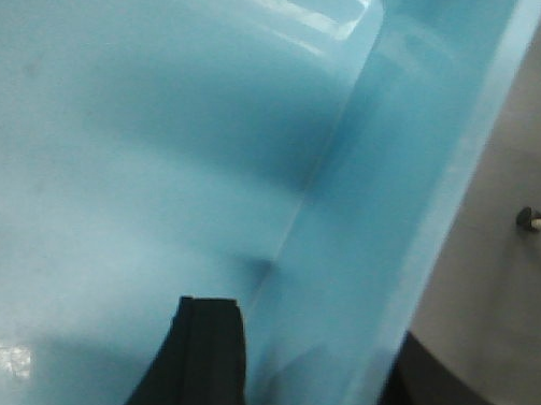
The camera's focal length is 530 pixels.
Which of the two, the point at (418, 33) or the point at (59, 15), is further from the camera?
point at (59, 15)

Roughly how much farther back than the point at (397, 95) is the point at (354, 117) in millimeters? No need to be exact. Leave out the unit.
35

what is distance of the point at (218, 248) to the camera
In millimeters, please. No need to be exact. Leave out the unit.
178

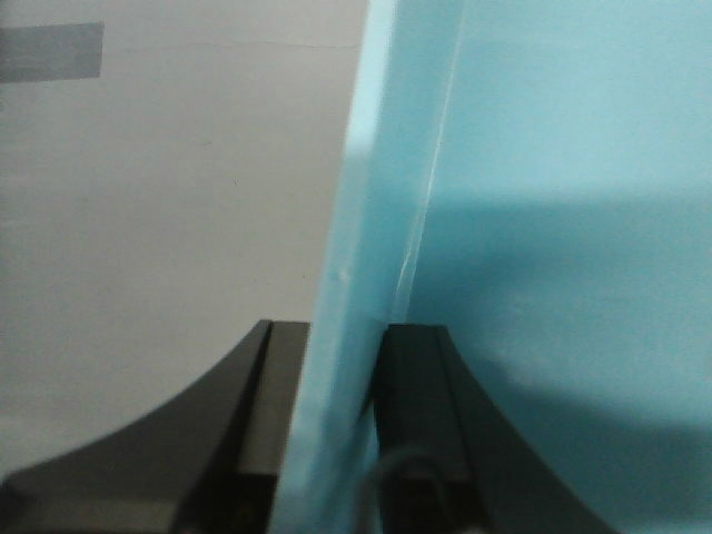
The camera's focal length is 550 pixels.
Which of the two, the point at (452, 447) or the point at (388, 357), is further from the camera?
point at (388, 357)

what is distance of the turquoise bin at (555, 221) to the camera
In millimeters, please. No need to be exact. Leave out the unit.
142

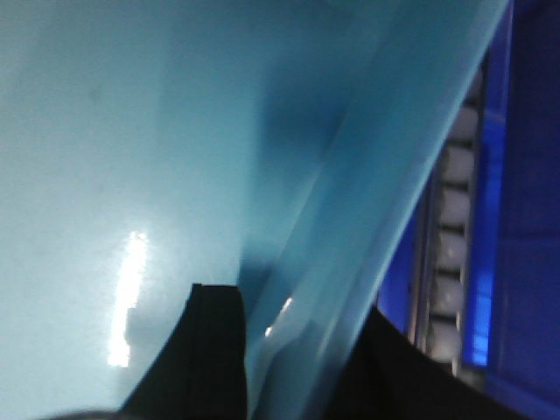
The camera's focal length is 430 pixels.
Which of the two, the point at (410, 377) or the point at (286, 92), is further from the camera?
point at (286, 92)

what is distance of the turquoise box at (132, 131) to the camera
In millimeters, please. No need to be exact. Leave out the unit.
191

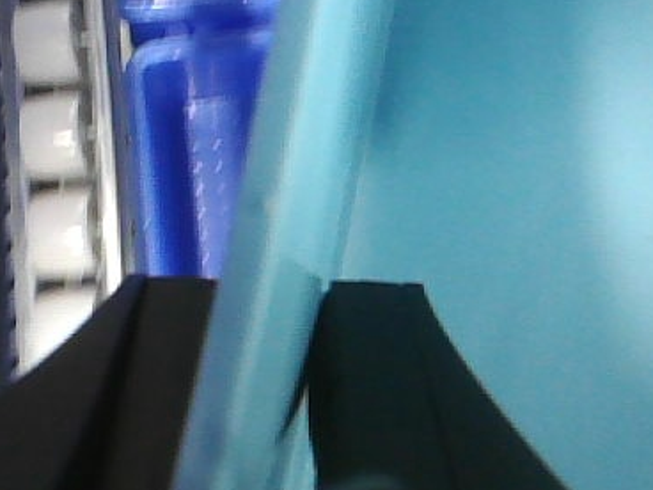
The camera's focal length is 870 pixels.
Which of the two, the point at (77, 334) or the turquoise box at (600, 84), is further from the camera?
turquoise box at (600, 84)

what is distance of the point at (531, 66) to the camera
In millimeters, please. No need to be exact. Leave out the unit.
197

